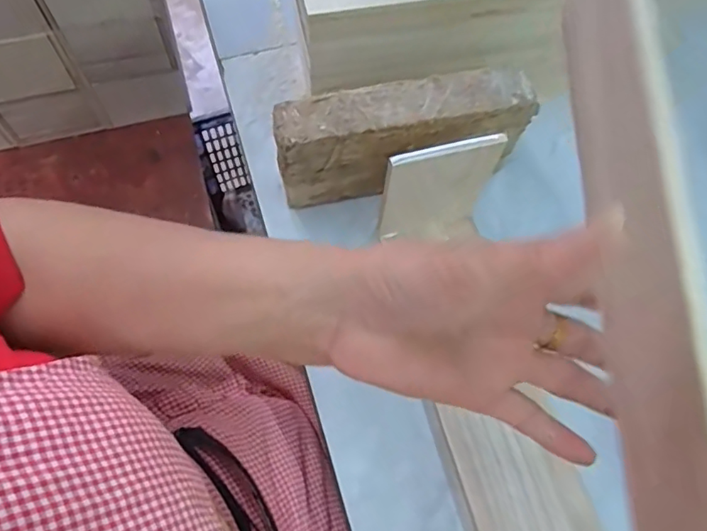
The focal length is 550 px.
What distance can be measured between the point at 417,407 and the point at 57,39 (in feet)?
2.001

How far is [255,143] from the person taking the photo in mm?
543

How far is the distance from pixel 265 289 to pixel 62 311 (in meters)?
0.106

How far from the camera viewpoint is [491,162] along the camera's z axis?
0.418 meters

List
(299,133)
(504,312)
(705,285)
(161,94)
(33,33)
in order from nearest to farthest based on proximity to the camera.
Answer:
(504,312), (299,133), (705,285), (33,33), (161,94)

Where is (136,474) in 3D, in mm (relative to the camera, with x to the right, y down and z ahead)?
(-87, 84, 220)

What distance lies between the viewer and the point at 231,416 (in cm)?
43.5

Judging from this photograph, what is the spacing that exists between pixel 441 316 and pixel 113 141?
74.4 centimetres

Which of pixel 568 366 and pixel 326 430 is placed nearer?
pixel 568 366

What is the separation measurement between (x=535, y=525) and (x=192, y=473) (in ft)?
0.874

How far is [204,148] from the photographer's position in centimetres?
112.2

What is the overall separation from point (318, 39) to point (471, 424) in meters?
0.339

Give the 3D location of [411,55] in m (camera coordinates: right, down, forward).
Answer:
(0.055, -0.201, 0.522)

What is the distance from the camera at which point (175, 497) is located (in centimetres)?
23.1

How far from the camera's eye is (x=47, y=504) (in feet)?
0.603

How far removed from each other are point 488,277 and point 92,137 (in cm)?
77.1

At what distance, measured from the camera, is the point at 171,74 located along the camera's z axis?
2.496 ft

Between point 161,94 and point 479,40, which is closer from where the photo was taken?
point 479,40

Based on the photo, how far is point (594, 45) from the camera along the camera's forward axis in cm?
27.6

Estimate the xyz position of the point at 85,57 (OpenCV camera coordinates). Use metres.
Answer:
(-0.341, -0.265, 0.695)

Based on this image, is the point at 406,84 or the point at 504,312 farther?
the point at 406,84

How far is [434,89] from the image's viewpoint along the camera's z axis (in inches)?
17.03

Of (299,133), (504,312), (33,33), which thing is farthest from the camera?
(33,33)
